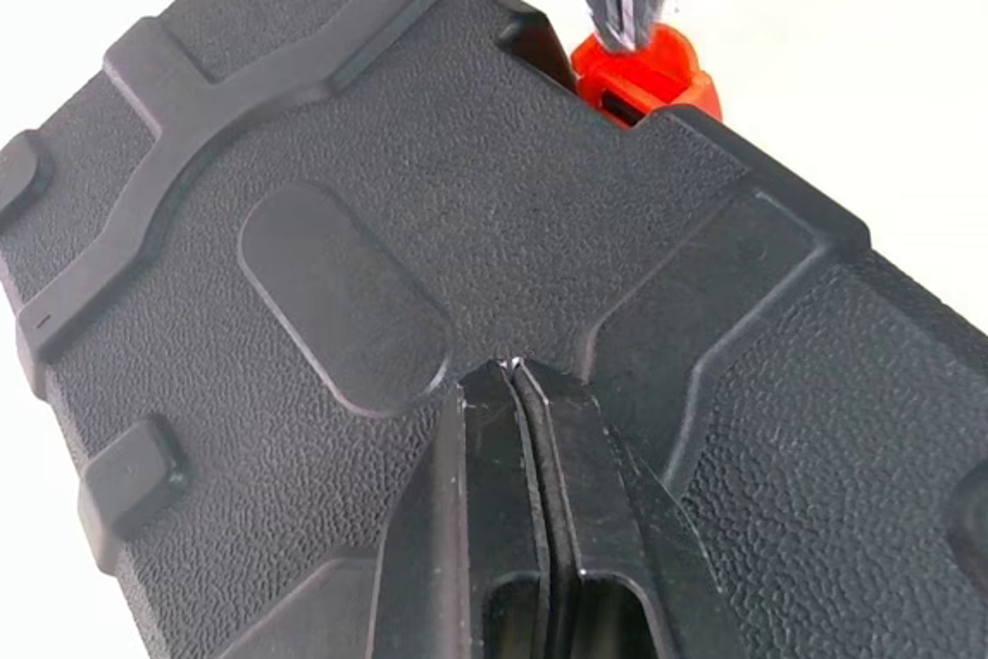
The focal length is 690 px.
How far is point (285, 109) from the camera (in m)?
0.150
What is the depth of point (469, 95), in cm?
13.1
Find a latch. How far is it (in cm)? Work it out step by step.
Location: (644, 75)
Edge pixels: (577, 76), (706, 71)
Apparent size = √((706 - 577)² + (76 - 71)²) = 129 px
Physical size ≈ 2.2 cm
Distance from the camera = focal length × physical size / apparent size = 690 × 2.2 / 129 = 11.8 cm
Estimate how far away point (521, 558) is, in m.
0.061
